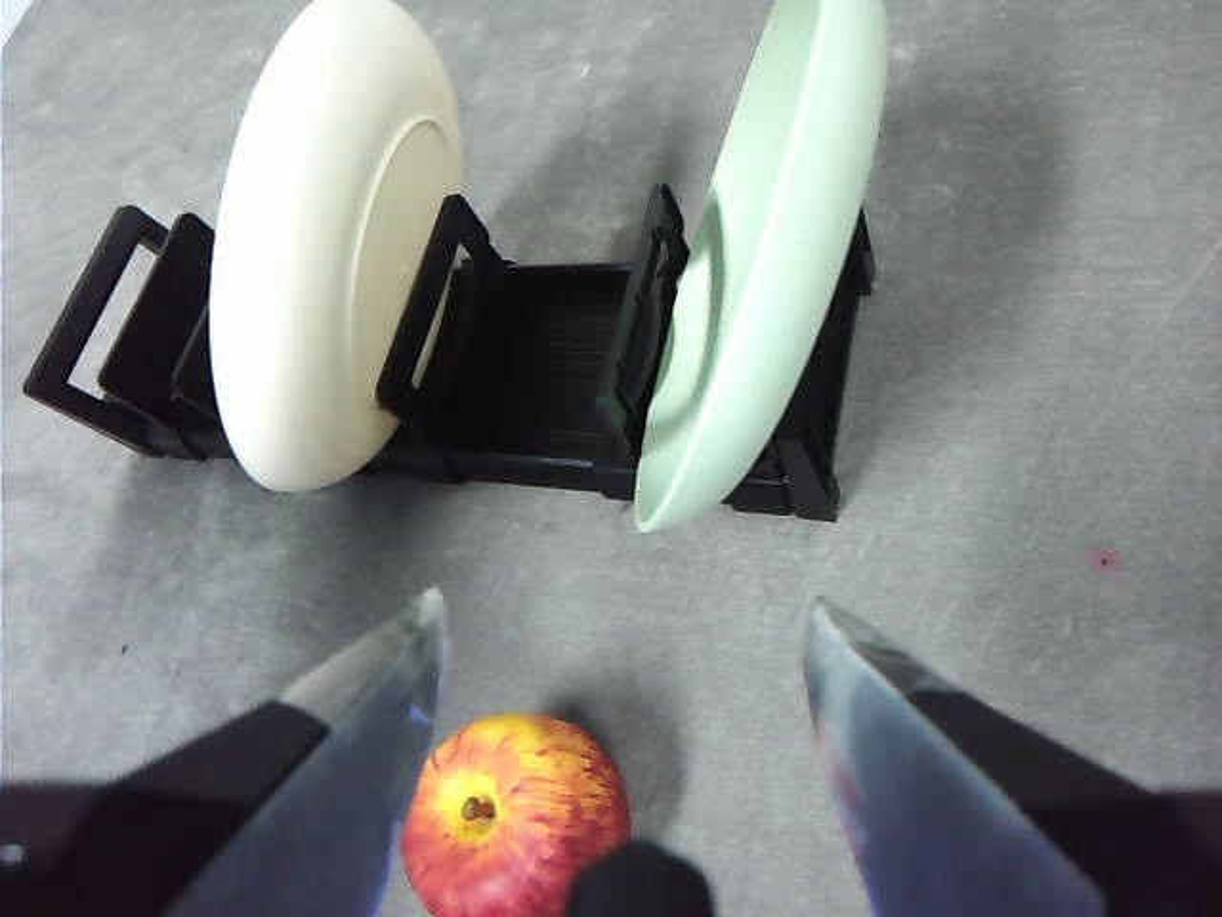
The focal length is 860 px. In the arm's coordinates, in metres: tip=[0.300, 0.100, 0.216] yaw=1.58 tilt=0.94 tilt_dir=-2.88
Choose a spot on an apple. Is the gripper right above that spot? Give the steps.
Apple: pixel (520, 803)
Spot straight below the gripper: (813, 812)
Gap right in the picture ≈ -0.082 m
Gap up in the picture ≈ -0.002 m
Picture right, in the arm's axes = (cos(yaw), sin(yaw)) = (cos(1.58), sin(1.58)) = (-0.009, 1.000)
Picture up, in the arm's axes = (-sin(yaw), cos(yaw)) = (-1.000, -0.009)
Move = gap right * picture right + gap up * picture up = -0.082 * (-0.009, 1.000) + (-0.002) * (-1.000, -0.009) = (0.003, -0.082) m
New position = tip + move = (0.300, 0.100) + (0.003, -0.082) = (0.303, 0.018) m
Distance to move = sqrt(0.003^2 + (-0.082)^2) = 0.082 m
Lined up (within 0.02 m)? 0.082 >= 0.02, so no
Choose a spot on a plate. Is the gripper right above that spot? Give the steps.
Plate: pixel (346, 163)
Spot straight below the gripper: (813, 812)
Gap right in the picture ≈ -0.107 m
Gap up in the picture ≈ 0.178 m
Picture right, in the arm's axes = (cos(yaw), sin(yaw)) = (cos(1.58), sin(1.58)) = (-0.009, 1.000)
Picture up, in the arm's axes = (-sin(yaw), cos(yaw)) = (-1.000, -0.009)
Move = gap right * picture right + gap up * picture up = -0.107 * (-0.009, 1.000) + 0.178 * (-1.000, -0.009) = (-0.177, -0.109) m
New position = tip + move = (0.300, 0.100) + (-0.177, -0.109) = (0.123, -0.009) m
Distance to move = sqrt((-0.177)^2 + (-0.109)^2) = 0.208 m
Lined up (within 0.02 m)? 0.208 >= 0.02, so no
